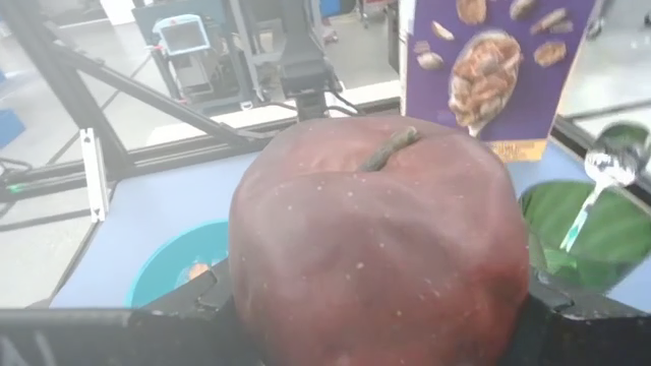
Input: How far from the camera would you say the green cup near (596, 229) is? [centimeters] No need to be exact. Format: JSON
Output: {"value_cm": 27}
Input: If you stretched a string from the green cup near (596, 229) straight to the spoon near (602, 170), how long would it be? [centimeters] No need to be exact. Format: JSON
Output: {"value_cm": 5}
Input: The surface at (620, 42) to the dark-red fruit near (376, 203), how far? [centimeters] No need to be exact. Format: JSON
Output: {"value_cm": 363}
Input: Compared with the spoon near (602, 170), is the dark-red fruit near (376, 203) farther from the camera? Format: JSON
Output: {"value": false}
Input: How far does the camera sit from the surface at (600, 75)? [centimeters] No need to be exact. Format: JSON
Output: {"value_cm": 226}
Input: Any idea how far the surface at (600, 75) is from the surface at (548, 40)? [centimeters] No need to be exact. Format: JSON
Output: {"value_cm": 258}
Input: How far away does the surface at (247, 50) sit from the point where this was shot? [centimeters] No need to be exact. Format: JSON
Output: {"value_cm": 275}
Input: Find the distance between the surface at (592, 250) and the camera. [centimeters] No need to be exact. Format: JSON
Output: {"value_cm": 28}
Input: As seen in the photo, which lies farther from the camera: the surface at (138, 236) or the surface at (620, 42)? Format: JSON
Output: {"value": "surface at (620, 42)"}
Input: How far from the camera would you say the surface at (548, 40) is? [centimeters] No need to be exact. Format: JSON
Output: {"value_cm": 37}
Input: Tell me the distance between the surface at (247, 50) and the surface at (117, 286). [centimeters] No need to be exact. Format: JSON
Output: {"value_cm": 269}
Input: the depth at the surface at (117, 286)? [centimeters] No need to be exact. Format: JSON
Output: {"value_cm": 40}
